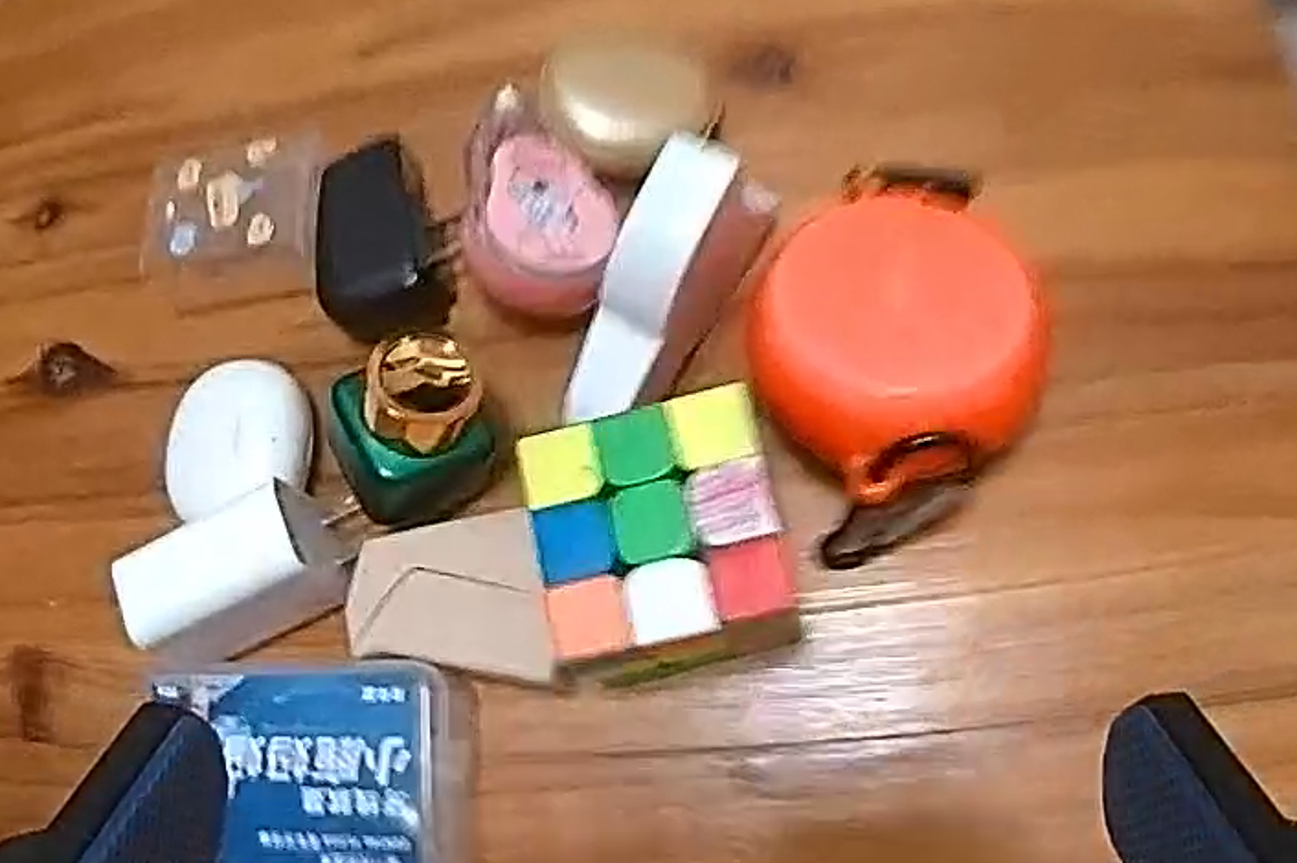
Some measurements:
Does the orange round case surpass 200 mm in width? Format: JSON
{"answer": false}
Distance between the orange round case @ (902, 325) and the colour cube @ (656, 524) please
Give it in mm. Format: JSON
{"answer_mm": 74}
